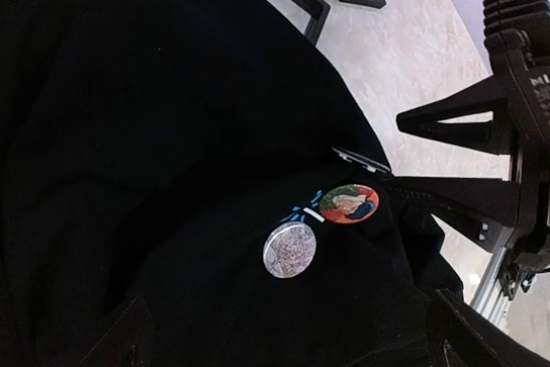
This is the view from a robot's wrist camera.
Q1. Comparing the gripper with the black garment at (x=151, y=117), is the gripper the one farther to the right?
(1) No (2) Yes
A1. (2) Yes

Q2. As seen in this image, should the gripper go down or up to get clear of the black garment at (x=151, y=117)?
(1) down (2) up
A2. (1) down

